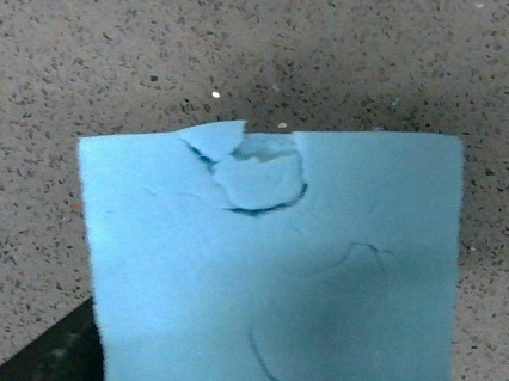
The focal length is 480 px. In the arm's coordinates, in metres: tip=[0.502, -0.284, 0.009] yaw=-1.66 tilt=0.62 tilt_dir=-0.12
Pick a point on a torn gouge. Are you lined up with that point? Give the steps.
Torn gouge: at (258, 173)
Spot straight below the gripper: (328, 296)
Offset right in the image ≈ -0.016 m
Offset up in the image ≈ 0.021 m
Image right, in the arm's axes = (cos(yaw), sin(yaw)) = (cos(-1.66), sin(-1.66)) = (-0.089, -0.996)
Image up, in the arm's axes = (-sin(yaw), cos(yaw)) = (0.996, -0.089)
Move = offset right × image right + offset up × image up = -0.016 × (-0.089, -0.996) + 0.021 × (0.996, -0.089) = (0.022, 0.014) m
New position = tip + move = (0.502, -0.284) + (0.022, 0.014) = (0.524, -0.270) m
Length of the move = √(0.022² + 0.014²) = 0.026 m
Lined up (within 0.02 m)? 0.026 ≥ 0.02, so no
